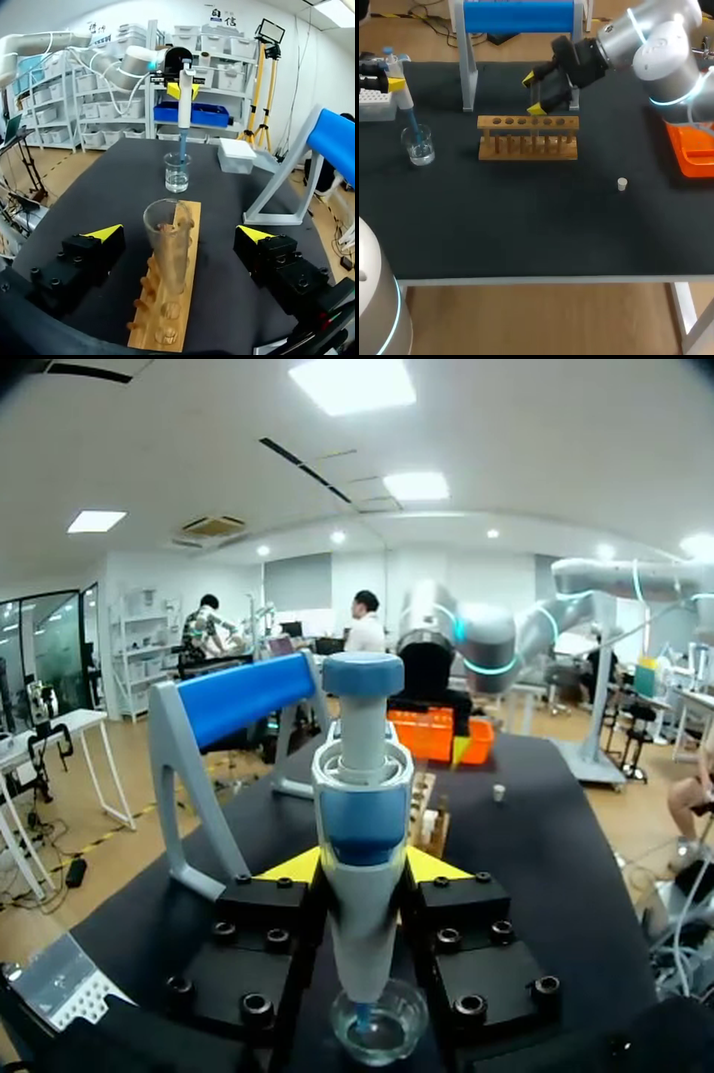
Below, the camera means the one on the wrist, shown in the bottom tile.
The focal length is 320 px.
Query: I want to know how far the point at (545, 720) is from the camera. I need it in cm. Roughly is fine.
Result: Approximately 354 cm.
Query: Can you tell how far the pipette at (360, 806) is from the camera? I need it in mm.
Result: Approximately 80 mm.
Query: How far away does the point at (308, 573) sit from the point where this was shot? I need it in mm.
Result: Approximately 5837 mm.
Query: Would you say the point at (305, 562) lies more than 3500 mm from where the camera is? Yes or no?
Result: Yes.
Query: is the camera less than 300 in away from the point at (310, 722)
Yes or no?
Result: Yes.
